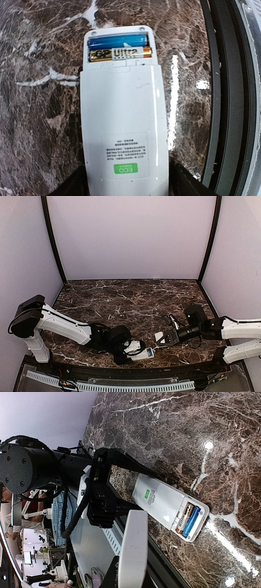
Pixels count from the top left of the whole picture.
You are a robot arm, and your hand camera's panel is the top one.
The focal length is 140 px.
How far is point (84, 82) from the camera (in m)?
0.089
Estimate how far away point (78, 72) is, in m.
0.106
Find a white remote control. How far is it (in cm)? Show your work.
Location: (122, 122)
Opposite edges: (80, 114), (165, 110)
Size in pixels = √((165 − 80)² + (114 − 110)²) = 85 px
Real size ≈ 5.3 cm
Distance = focal length × real size / size in pixels = 140 × 5.3 / 85 = 8.7 cm
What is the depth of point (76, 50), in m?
0.109
